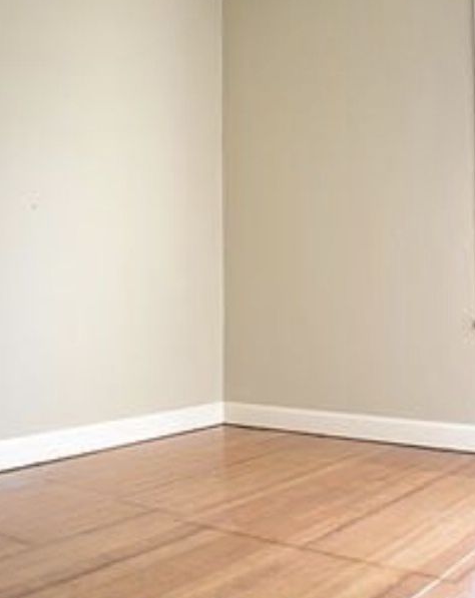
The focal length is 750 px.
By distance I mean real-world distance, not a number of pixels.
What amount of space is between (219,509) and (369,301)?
1.82 meters

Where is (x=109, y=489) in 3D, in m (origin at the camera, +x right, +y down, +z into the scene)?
(-0.54, 0.81, 3.13)

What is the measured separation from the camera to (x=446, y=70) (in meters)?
3.99

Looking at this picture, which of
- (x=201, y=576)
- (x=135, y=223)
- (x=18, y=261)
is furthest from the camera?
(x=135, y=223)

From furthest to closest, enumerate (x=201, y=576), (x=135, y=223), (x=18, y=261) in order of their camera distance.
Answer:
(x=135, y=223)
(x=18, y=261)
(x=201, y=576)

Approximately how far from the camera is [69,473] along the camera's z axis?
3.43 m

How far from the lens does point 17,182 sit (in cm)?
357

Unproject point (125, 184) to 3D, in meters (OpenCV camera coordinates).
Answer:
(-0.62, -0.63, 4.14)

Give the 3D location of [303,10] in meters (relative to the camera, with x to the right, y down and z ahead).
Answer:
(0.39, -1.72, 4.51)

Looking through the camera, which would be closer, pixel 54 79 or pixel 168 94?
pixel 54 79

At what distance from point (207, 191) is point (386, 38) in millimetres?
1382

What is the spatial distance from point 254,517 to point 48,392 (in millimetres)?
1453

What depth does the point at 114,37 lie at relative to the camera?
409cm

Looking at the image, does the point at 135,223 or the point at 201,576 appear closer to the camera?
the point at 201,576

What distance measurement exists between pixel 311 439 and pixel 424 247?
1242 mm

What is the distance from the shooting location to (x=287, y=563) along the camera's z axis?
87.0 inches

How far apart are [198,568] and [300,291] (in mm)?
2530

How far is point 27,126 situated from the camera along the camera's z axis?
3.63 meters

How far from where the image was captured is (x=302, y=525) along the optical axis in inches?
102

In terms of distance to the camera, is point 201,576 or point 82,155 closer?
point 201,576

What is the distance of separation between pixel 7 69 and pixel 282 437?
95.8 inches

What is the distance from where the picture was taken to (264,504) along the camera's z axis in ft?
9.43

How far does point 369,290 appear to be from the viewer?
4.24 m
